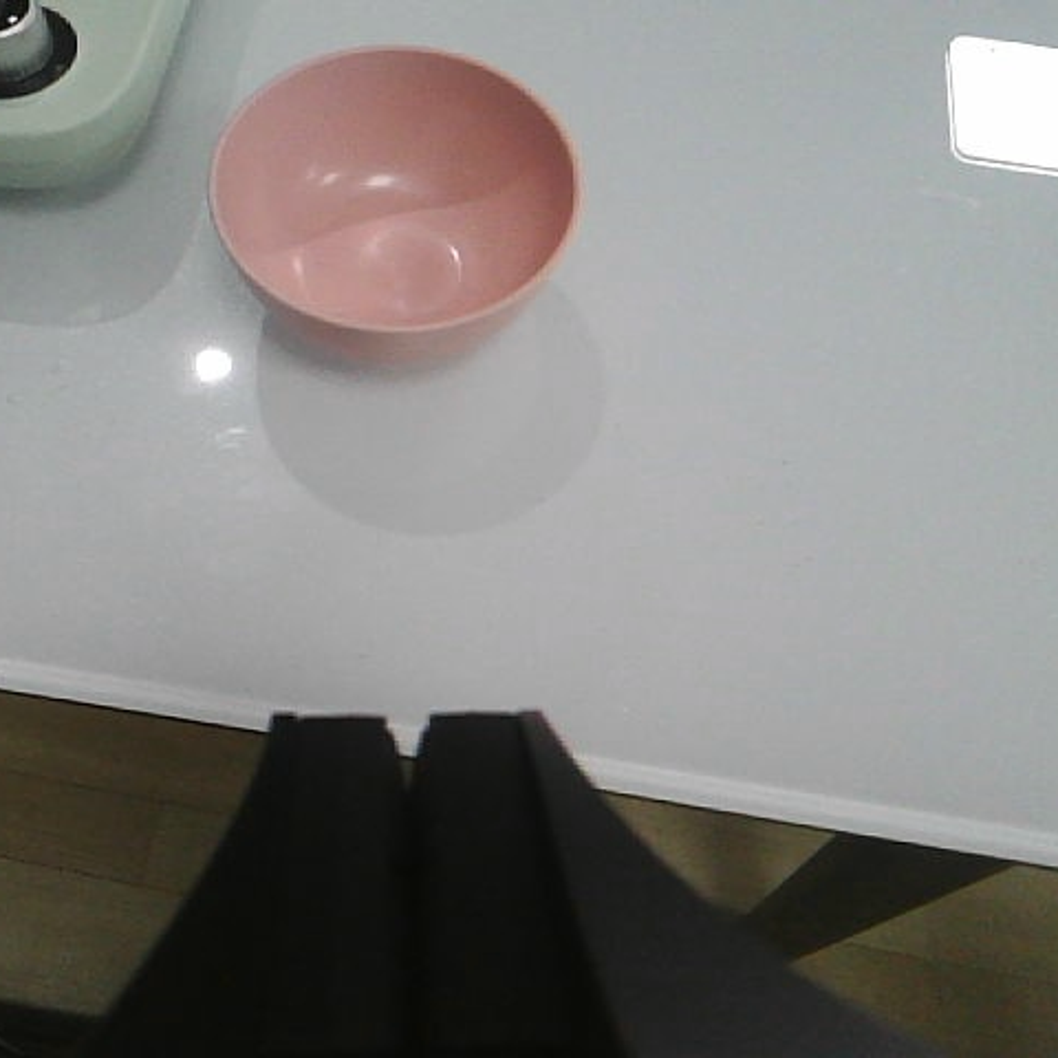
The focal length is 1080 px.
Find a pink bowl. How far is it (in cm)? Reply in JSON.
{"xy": [391, 186], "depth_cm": 44.7}
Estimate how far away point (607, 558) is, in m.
0.40
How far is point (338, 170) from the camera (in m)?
0.44
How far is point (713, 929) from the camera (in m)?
0.07
